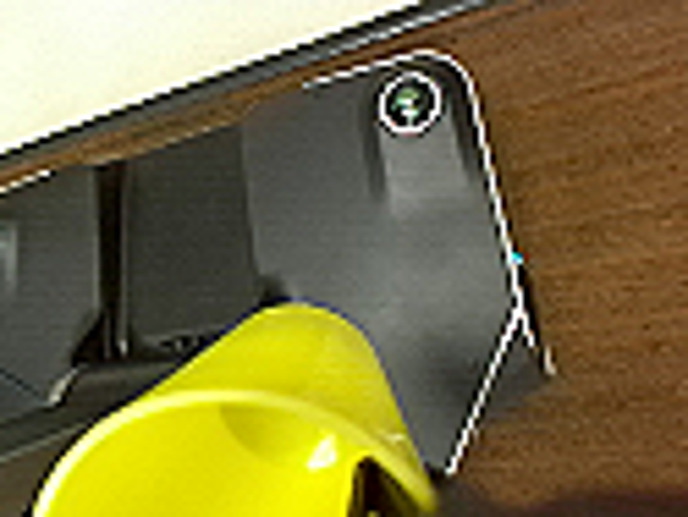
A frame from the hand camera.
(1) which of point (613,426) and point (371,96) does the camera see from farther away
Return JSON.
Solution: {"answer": "point (613,426)"}
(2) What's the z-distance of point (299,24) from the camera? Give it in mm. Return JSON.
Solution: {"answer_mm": 734}
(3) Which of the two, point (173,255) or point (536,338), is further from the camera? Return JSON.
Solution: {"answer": "point (173,255)"}
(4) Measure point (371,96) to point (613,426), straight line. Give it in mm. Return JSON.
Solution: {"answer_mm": 506}
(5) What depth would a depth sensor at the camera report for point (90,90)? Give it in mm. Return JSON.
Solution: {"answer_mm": 810}
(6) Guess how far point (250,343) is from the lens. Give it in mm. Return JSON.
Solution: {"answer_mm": 152}
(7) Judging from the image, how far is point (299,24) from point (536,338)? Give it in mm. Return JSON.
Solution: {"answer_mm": 562}
